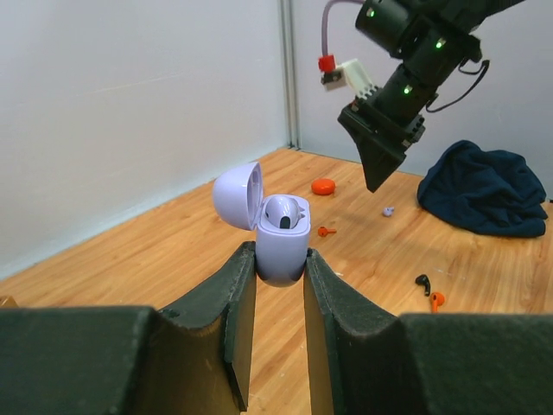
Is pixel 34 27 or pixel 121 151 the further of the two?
pixel 121 151

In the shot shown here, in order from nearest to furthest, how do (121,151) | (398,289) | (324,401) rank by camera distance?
(324,401), (398,289), (121,151)

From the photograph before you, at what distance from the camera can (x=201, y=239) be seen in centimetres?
58.2

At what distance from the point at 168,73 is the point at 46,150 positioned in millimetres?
272

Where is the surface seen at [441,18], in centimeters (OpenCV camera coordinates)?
(16.9, -20.3, 35.4)

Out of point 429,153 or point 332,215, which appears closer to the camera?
point 332,215

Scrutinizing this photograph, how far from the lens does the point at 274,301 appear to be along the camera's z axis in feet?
1.439

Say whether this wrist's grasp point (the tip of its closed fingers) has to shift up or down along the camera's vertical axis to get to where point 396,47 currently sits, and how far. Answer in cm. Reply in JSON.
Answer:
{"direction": "up", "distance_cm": 20.8}

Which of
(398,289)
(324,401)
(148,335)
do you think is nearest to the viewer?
(148,335)

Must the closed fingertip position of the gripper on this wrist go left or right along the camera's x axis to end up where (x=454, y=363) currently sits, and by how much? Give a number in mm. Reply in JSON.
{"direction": "right", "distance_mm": 17}

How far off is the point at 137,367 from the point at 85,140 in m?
0.664

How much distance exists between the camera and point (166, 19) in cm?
64.5

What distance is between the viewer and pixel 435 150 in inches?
30.78

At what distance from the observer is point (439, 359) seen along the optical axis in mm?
31

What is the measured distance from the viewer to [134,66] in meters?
0.623

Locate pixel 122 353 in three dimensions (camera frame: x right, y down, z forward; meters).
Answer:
(-0.016, 0.014, 0.033)

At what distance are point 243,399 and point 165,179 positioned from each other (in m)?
0.695

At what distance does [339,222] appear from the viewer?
594mm

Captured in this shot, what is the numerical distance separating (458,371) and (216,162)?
836 mm

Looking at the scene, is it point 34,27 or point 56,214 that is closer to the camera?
point 34,27

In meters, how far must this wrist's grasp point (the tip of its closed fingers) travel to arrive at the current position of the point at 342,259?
0.368

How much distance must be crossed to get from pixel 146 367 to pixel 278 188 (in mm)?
697

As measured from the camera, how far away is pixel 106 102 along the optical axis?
1.980 feet

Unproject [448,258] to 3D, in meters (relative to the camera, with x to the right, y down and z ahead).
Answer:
(0.241, 0.070, 0.485)

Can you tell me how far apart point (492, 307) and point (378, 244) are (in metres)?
0.175

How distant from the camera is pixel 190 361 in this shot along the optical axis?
0.049 m

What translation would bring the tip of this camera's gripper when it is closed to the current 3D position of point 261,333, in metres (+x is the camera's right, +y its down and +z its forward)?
(-0.023, 0.125, 0.245)
